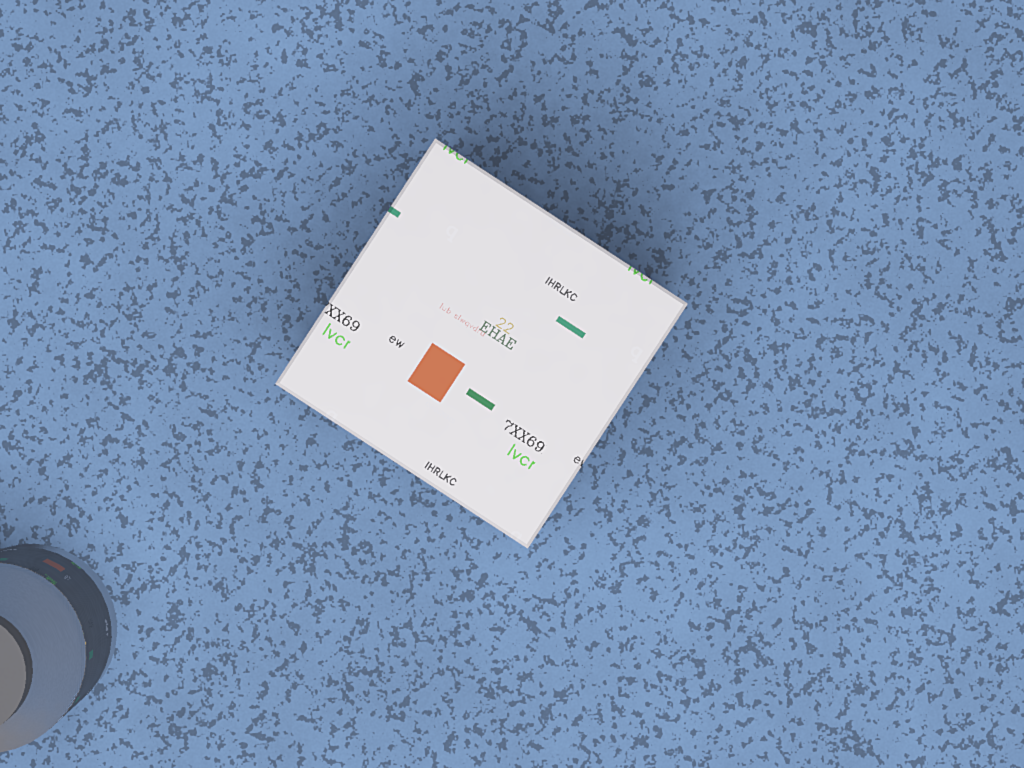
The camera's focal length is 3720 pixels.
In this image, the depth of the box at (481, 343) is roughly 0.897 m.
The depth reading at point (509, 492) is 0.897 m.
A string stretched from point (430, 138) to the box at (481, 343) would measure 0.135 m.
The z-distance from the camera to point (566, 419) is 0.897 m.
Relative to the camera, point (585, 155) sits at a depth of 1.018 m.
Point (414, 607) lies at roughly 1.020 m from the camera.
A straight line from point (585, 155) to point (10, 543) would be 0.190 m long.
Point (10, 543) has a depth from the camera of 1.020 m.
